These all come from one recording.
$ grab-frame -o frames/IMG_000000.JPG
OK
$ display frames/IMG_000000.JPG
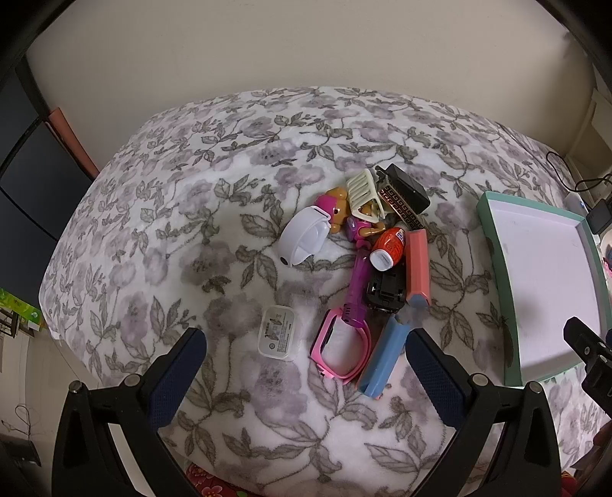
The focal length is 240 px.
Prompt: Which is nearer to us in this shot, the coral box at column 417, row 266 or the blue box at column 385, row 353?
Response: blue box

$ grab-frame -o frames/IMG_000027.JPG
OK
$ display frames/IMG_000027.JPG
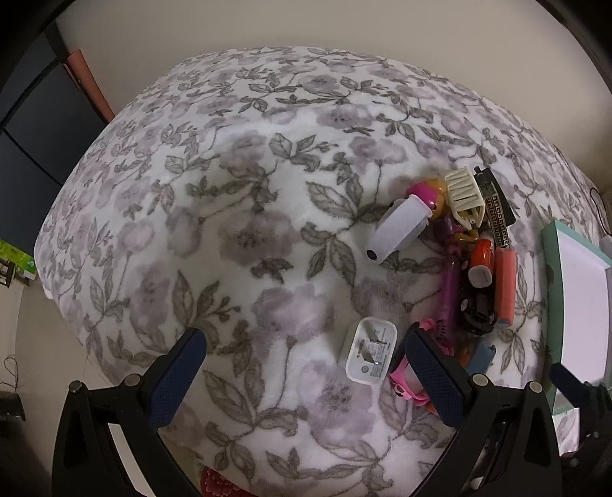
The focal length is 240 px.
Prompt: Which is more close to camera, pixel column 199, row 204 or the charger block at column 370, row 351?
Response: charger block at column 370, row 351

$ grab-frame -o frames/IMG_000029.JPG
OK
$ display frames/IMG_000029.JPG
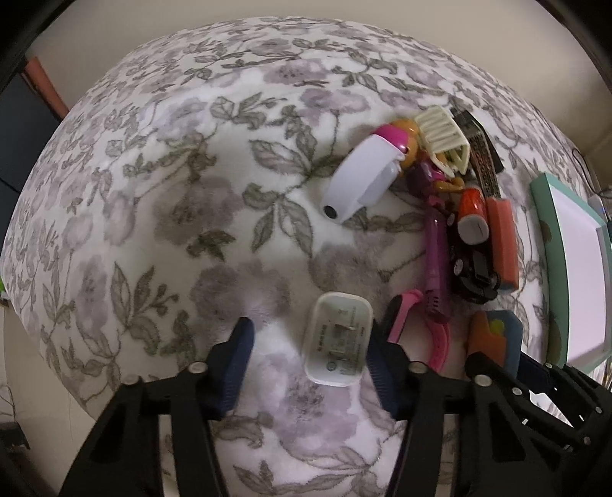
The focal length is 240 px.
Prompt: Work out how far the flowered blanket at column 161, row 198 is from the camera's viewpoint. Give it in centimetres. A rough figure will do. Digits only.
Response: 16

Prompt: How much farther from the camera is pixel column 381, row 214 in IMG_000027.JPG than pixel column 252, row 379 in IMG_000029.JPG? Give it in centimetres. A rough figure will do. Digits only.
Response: 8

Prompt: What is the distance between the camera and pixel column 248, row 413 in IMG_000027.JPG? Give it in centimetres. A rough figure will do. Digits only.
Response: 16

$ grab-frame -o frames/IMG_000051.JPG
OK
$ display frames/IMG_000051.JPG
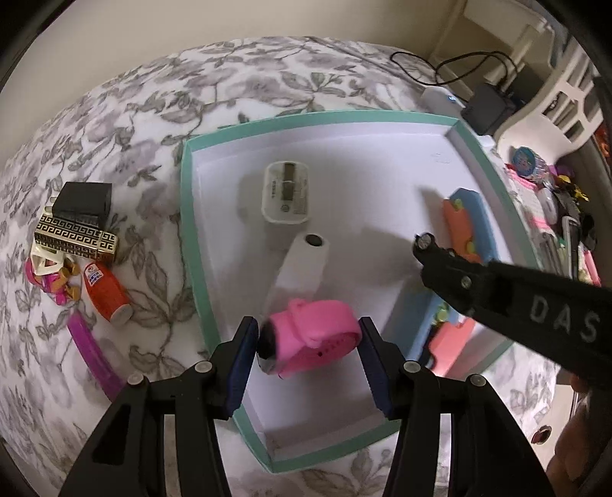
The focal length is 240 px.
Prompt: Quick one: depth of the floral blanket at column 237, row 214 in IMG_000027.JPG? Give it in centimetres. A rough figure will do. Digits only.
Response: 22

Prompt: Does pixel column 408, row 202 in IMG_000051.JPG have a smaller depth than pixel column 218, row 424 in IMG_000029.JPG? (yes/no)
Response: No.

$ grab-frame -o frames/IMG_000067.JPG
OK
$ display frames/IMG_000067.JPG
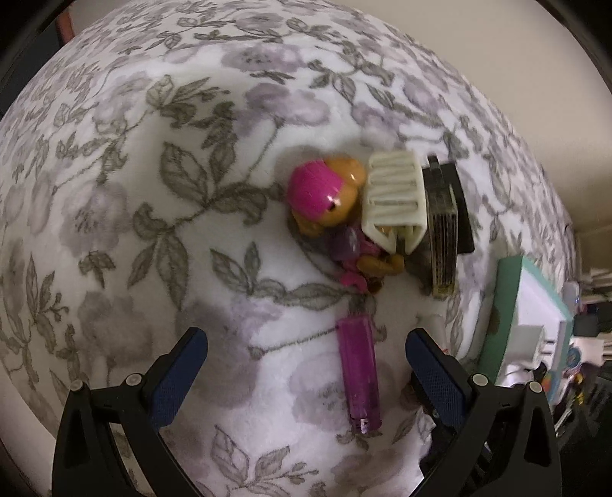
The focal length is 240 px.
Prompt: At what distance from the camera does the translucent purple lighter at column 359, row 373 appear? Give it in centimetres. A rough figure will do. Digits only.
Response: 12

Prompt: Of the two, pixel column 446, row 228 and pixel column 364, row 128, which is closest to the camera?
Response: pixel column 446, row 228

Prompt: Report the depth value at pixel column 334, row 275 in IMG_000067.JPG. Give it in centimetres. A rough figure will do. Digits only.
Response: 14

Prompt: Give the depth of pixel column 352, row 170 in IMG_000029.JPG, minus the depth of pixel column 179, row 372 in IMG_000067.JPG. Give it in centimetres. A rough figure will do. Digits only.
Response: 4

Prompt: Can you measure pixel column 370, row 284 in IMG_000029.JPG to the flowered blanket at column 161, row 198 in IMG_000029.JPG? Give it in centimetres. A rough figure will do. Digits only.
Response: 17

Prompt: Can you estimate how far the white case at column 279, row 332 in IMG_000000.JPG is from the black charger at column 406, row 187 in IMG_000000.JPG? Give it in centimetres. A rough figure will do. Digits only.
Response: 18

